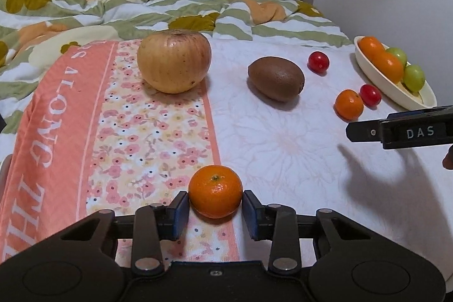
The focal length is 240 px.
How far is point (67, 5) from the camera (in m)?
0.642
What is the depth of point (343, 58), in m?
0.348
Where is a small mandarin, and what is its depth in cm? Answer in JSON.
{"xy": [216, 190], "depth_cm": 14.3}
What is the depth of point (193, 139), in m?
0.203
